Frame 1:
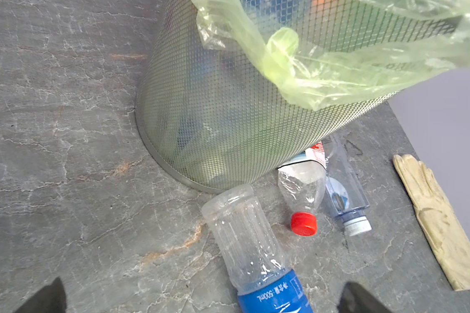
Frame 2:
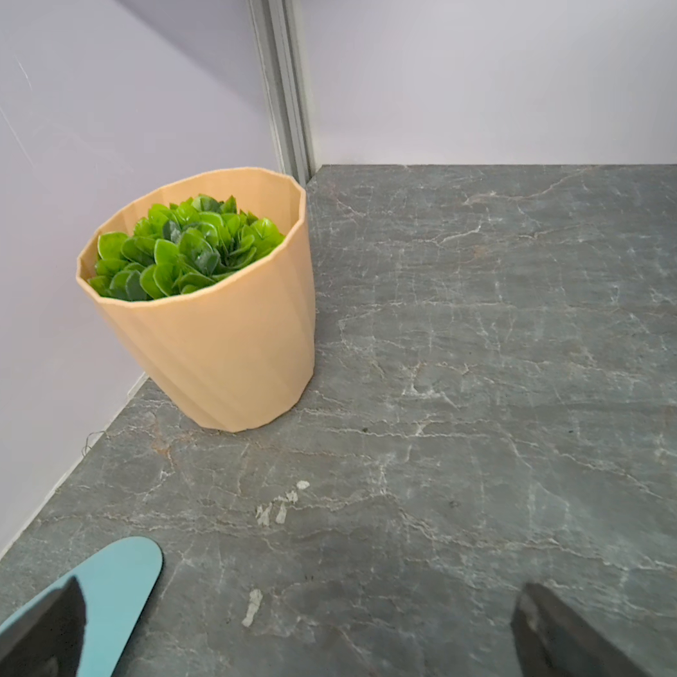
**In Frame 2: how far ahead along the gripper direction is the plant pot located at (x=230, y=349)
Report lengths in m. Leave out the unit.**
0.15

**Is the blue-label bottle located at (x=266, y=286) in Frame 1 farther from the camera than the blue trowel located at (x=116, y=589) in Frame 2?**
Yep

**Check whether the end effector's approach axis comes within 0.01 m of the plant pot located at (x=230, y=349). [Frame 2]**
Nope

